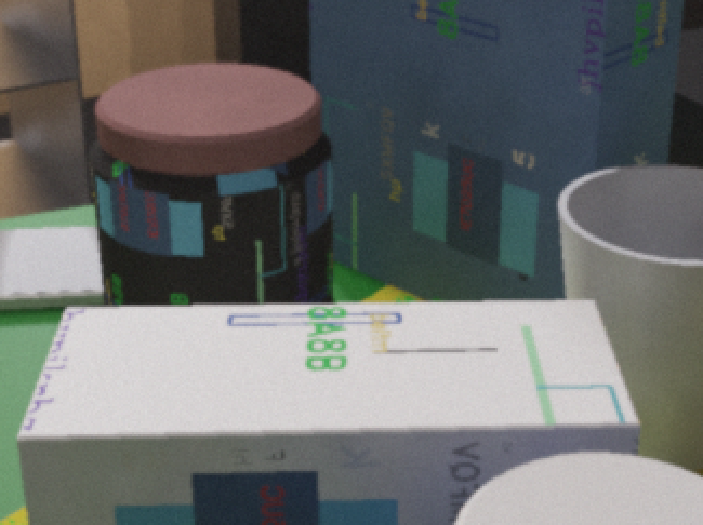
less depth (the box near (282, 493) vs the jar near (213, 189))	The box
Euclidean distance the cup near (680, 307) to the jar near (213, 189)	17 centimeters
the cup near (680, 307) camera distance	45 centimeters
